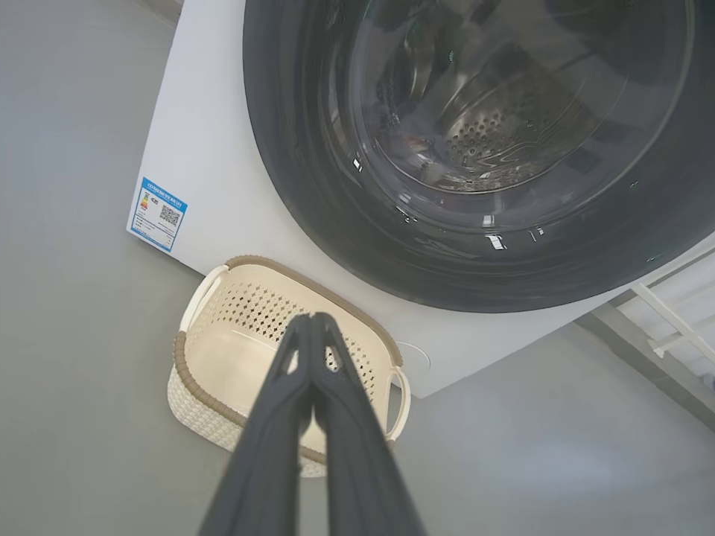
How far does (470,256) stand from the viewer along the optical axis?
0.410 metres

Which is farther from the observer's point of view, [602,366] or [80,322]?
[602,366]

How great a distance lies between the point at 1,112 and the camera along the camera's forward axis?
503mm

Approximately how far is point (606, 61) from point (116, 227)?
0.625 metres

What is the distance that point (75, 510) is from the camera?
0.310m

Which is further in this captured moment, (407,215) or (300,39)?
(407,215)

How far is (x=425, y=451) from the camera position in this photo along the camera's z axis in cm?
61.5

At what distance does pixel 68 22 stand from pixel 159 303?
0.758 meters

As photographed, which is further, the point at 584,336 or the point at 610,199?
the point at 584,336

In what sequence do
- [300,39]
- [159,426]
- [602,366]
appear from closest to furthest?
[300,39]
[159,426]
[602,366]

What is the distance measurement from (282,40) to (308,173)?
122 millimetres

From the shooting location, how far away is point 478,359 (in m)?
0.566

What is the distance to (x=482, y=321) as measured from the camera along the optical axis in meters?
0.515

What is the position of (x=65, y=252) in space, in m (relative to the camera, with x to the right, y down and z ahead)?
(-0.392, -0.020, 0.445)

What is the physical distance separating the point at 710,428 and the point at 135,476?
217.6 cm

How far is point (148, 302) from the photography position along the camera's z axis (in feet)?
1.574

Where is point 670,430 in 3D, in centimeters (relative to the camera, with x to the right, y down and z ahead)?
(108.9, 56.7, 133.4)

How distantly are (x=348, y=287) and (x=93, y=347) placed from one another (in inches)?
12.86

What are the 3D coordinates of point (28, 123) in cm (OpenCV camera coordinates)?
(-53.8, -23.8, 52.3)

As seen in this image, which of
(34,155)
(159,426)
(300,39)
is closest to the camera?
(300,39)

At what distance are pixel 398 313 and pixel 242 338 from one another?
0.774 ft

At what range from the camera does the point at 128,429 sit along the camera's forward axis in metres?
0.378

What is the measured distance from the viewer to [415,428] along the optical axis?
2.071 feet
